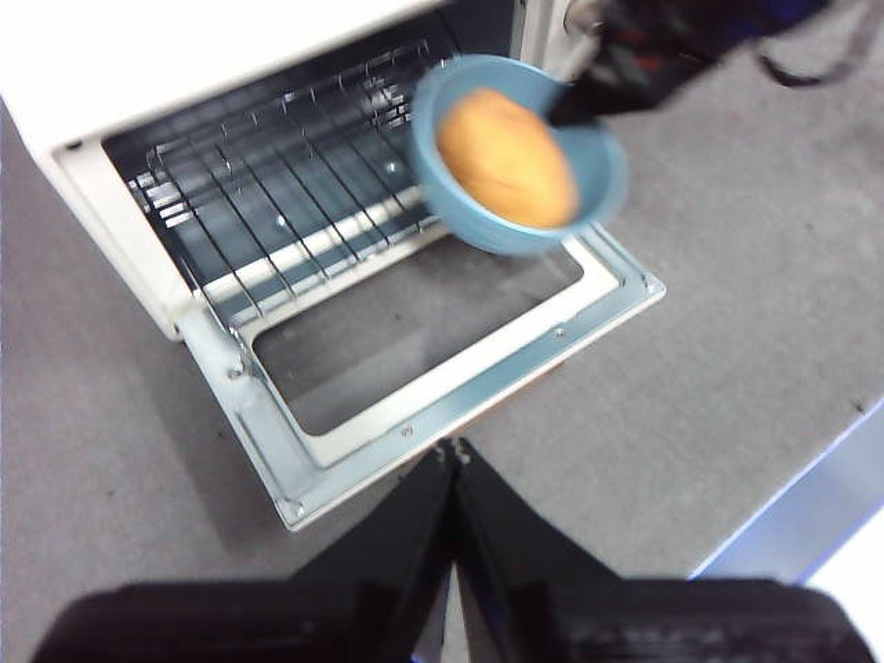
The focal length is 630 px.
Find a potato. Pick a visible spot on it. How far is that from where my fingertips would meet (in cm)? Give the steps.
Where the fingertips would meet: at (457, 482), depth ≈ 12.3 cm
Potato: at (499, 148), depth ≈ 36.6 cm
Ahead = object depth − fingertip depth = 36.6 − 12.3 = 24.3 cm
Right of the fingertips ≈ 2.6 cm
Down from the fingertips ≈ -13.7 cm
Distance = √(ahead² + right² + down²) = √(24.3² + 2.6² + (-13.7)²) = 28.0 cm
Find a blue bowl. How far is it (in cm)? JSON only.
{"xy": [594, 152], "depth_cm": 38.9}
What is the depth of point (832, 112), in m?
0.582
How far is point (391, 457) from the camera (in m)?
0.365
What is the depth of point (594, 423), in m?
0.427
